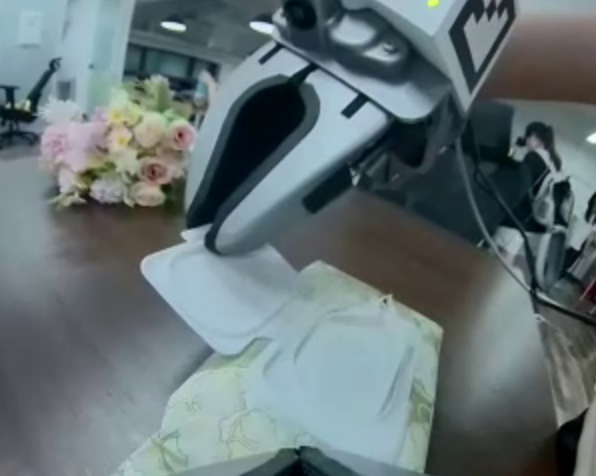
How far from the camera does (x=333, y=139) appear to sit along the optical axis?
13.6cm

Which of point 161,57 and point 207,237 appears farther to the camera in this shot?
point 161,57

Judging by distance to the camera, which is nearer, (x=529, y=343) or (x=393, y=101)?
(x=393, y=101)

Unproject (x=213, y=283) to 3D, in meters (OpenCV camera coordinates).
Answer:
(-0.041, 0.021, 0.142)

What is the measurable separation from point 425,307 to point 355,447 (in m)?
0.28

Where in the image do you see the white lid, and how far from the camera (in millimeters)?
[215, 293], 139 millimeters

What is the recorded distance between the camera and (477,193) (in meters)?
0.84

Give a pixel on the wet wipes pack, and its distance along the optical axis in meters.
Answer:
[329, 393], 0.109 meters

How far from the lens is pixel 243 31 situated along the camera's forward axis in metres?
4.55

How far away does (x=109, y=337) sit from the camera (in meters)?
0.17

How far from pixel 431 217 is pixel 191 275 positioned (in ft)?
2.91

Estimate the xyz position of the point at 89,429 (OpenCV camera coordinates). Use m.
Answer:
(-0.106, 0.091, 0.112)

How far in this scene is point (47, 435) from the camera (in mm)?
100

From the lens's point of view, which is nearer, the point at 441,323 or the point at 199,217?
the point at 199,217

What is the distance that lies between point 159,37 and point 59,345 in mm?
5900

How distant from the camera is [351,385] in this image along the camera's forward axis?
0.12m

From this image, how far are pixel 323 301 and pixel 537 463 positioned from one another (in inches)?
8.82

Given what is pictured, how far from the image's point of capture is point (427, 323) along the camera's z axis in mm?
186

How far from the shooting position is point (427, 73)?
0.12 m
